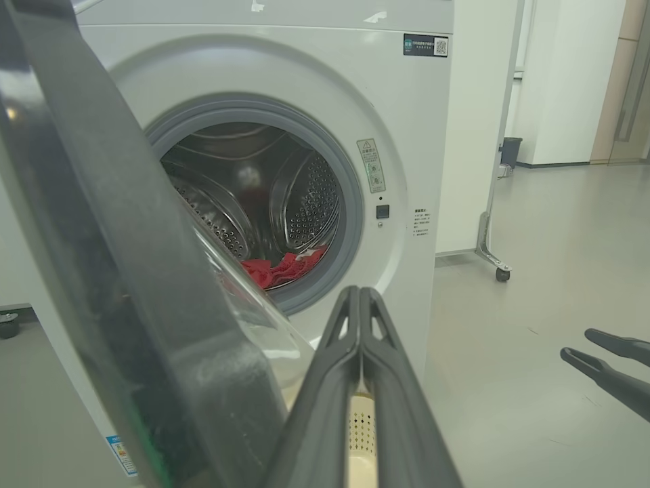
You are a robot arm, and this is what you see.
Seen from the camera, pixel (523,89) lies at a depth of 2755 mm.
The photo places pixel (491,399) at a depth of 689 mm.
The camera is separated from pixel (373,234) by 500 mm.
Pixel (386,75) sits 396 mm from the camera.
